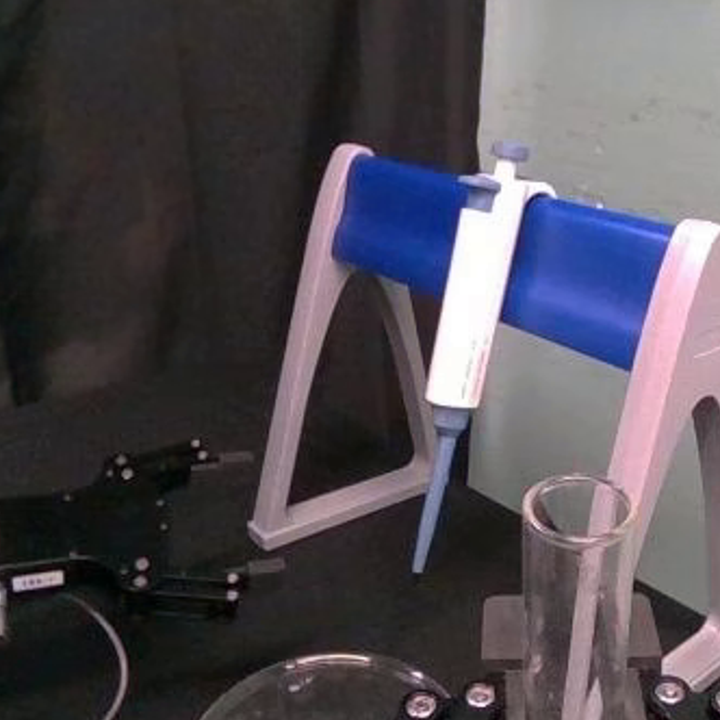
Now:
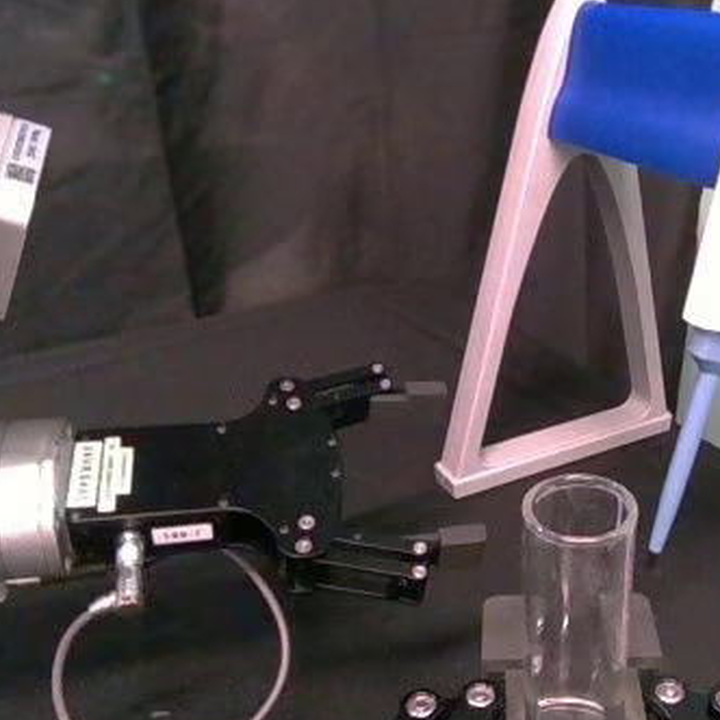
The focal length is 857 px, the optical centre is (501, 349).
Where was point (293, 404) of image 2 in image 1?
[127, 475]
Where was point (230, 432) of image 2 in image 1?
[75, 499]
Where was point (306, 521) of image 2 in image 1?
[142, 563]
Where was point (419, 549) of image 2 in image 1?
[232, 579]
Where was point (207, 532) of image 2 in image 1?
[58, 578]
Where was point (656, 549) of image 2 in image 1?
[417, 571]
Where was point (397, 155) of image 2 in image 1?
[209, 255]
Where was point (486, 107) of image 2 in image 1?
[289, 213]
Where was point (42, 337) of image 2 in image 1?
out of view
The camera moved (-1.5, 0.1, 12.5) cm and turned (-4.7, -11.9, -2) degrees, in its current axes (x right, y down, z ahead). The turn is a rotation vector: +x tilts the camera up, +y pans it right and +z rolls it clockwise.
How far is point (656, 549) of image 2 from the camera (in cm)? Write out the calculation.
Match in image 1: (417, 571)
Lens distortion: small
Corrected for the turn = (417, 571) rotated by (4.7, 11.9, 2) degrees = (589, 497)
Shift in x = 589 - 656 = -67 px
Pixels from centre = 589 - 501 = 88 px
Depth = (focal length * move right - pixels from centre * move ahead) / shift = (857 * (-1.5) - 88 * 12.5) / (-67) = (-1285.5 - 1100) / (-67) = -2385.5 / (-67) = 35.6 cm
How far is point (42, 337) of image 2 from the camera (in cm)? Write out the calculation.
Match in image 1: out of view, so can't triangulate
Estimated depth ~ 67.8 cm
